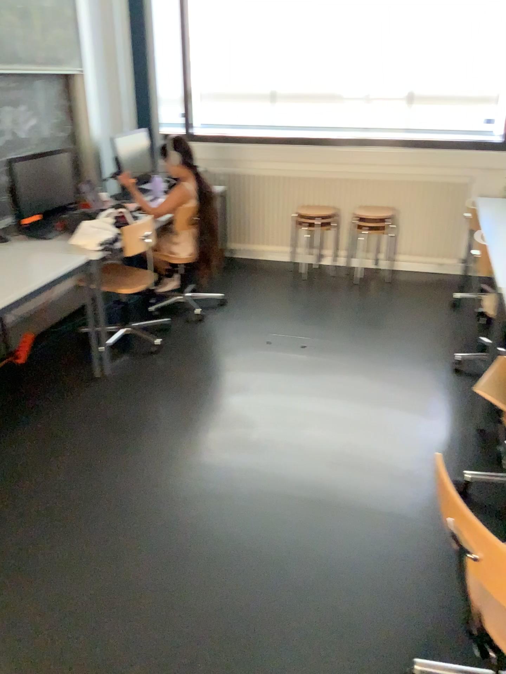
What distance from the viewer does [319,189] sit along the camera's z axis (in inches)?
196

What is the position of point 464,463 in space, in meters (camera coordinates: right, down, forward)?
(0.94, 0.59, 2.48)

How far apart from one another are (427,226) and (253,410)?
269 cm

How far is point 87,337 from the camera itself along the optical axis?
3570 millimetres

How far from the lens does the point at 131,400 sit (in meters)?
3.03

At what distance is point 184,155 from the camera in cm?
373

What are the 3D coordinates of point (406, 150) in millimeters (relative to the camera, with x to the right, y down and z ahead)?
(1296, -1514, 4719)

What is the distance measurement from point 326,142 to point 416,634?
13.5 ft

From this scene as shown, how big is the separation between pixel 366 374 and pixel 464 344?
804 millimetres

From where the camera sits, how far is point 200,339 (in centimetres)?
374

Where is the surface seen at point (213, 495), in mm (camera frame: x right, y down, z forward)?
(-160, 691, 2338)

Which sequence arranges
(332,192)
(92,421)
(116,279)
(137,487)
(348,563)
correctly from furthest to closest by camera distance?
(332,192) → (116,279) → (92,421) → (137,487) → (348,563)

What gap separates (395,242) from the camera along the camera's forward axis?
477 cm

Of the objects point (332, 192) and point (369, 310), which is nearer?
point (369, 310)

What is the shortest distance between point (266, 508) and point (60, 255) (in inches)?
67.9

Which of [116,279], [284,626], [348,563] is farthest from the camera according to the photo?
[116,279]

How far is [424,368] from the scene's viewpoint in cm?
336

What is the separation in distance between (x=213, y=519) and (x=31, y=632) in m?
0.73

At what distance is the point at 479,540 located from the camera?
1212mm

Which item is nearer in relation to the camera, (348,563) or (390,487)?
(348,563)

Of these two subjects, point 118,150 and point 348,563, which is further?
point 118,150

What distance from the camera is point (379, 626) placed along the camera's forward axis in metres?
1.77

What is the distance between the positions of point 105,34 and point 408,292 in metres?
3.00
